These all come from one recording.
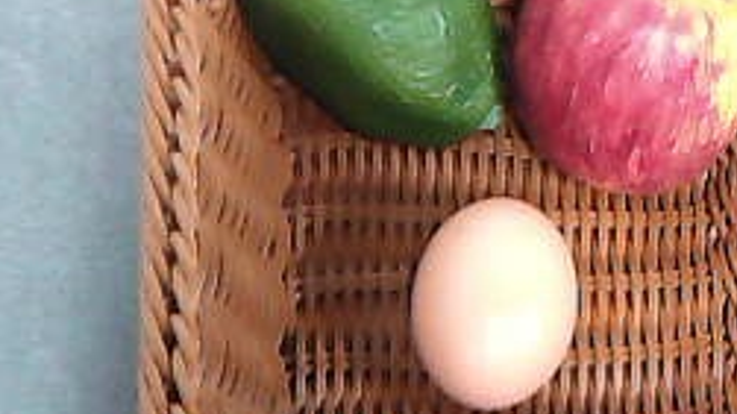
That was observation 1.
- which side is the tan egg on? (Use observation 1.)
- right
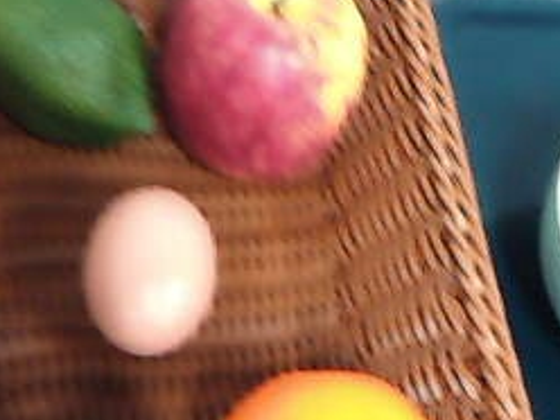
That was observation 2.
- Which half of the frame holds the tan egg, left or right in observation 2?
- left
